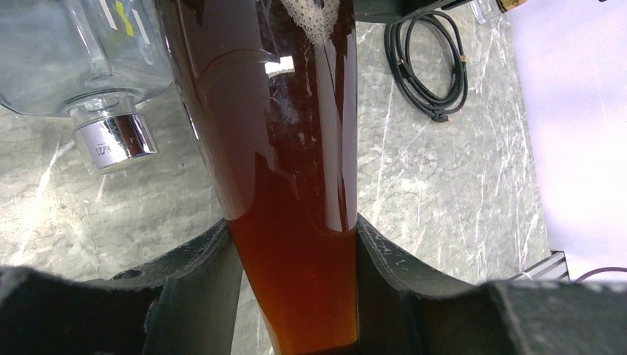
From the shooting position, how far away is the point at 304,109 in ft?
0.30

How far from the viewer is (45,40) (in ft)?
0.43

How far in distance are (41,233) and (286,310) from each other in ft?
0.57

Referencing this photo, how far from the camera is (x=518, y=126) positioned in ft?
2.04

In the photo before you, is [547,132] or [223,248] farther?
[547,132]

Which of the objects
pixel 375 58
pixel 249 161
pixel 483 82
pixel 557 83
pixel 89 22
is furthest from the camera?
pixel 557 83

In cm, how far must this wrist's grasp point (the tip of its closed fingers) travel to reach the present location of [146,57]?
11.1

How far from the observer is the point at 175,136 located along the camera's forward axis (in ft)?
0.81

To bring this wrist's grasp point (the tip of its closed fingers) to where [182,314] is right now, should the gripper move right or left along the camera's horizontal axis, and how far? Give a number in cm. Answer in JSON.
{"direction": "left", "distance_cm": 2.2}

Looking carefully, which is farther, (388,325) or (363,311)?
(363,311)

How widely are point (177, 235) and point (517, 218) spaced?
0.57m

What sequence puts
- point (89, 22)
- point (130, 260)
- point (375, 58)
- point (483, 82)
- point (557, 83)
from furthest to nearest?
point (557, 83) > point (483, 82) > point (375, 58) > point (130, 260) > point (89, 22)

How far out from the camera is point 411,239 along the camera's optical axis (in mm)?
390

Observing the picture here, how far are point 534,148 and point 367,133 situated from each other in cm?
51.5

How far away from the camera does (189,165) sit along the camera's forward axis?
0.25 m

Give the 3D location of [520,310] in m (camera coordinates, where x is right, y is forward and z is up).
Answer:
(0.021, 0.032, -0.013)

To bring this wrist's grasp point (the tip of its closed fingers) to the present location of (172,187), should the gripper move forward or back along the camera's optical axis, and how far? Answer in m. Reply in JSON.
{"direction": "forward", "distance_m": 0.091}

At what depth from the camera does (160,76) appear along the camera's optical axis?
171 millimetres

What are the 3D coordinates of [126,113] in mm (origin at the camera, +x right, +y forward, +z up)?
(-91, 155, 32)

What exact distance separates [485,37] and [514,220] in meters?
0.34

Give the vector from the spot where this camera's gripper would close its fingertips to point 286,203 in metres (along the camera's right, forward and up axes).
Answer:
(-0.002, -0.051, 0.010)

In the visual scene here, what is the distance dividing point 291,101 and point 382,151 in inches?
12.02

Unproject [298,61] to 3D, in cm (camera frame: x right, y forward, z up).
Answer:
(-0.4, 8.6, 3.2)

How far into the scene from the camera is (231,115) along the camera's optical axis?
8.9 centimetres

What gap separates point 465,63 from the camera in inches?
19.56

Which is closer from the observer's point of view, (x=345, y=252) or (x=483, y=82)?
(x=345, y=252)

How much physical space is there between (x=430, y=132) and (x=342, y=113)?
383 mm
